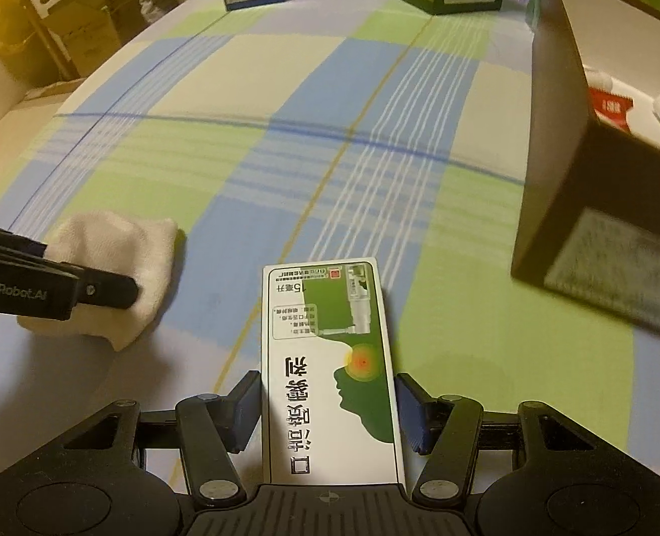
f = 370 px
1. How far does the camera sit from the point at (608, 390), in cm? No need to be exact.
16 centimeters.
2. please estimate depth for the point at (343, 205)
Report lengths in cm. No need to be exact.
24 centimeters.
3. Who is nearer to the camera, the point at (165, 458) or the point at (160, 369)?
The point at (165, 458).
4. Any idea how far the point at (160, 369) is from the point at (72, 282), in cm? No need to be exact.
8 centimeters.
